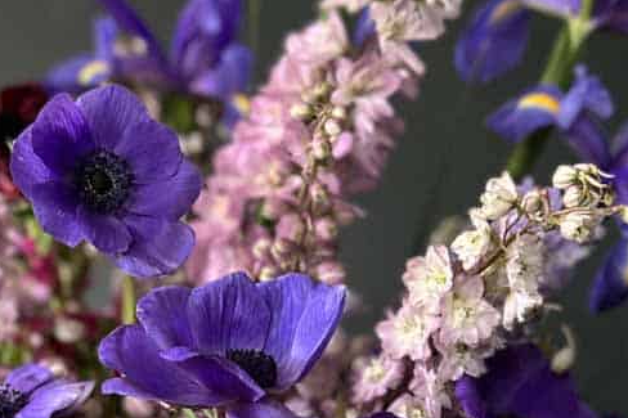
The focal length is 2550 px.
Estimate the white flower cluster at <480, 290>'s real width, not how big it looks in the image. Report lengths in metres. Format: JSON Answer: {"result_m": 0.043}
